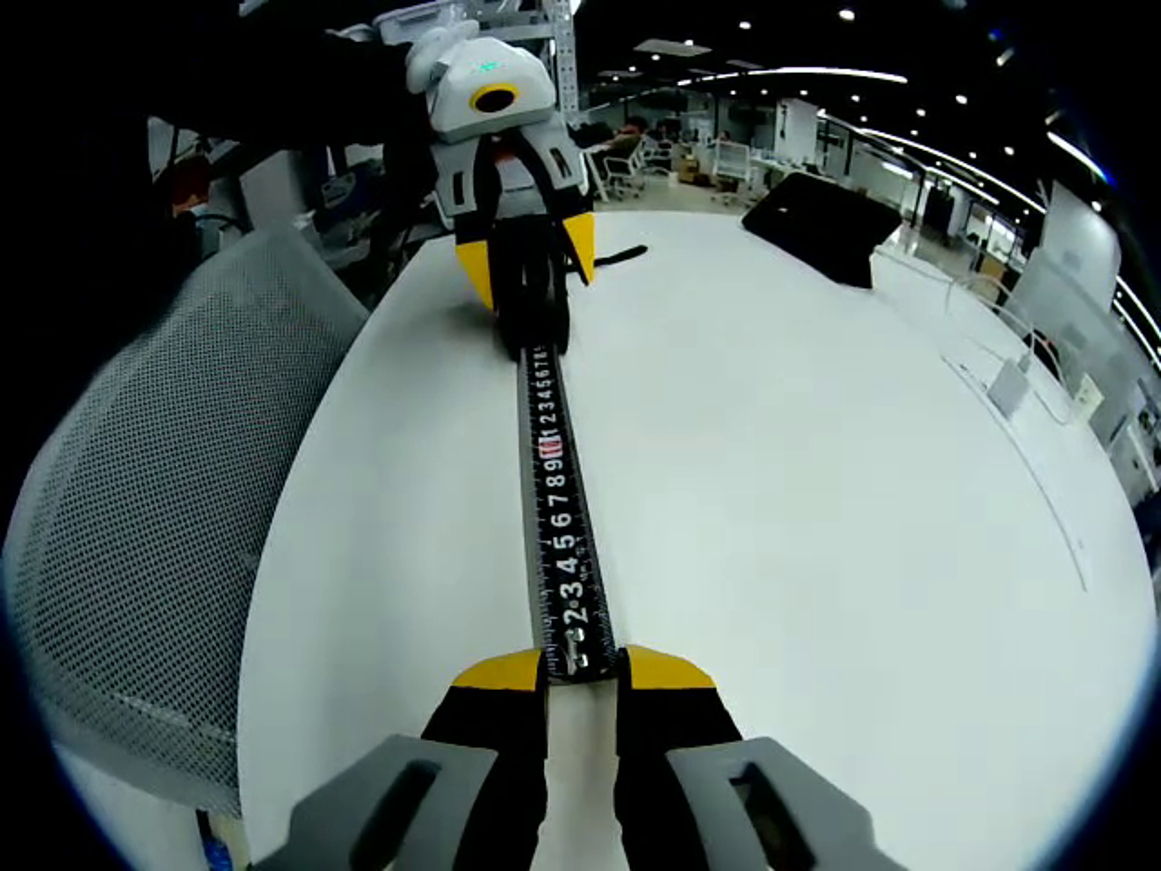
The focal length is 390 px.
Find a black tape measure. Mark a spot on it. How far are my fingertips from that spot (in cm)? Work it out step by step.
Where the fingertips would meet: at (596, 636), depth ≈ 12.5 cm
Black tape measure: at (577, 643), depth ≈ 11.7 cm
Ahead = object depth − fingertip depth = 11.7 − 12.5 = -0.8 cm
Right of the fingertips ≈ -0.6 cm
Down from the fingertips ≈ -0.2 cm
Straight-line distance = √(ahead² + right² + down²) = √((-0.8)² + (-0.6)² + (-0.2)²) = 1.0 cm
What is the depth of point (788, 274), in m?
0.328
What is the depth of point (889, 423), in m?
0.190
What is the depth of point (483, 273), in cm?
23.2
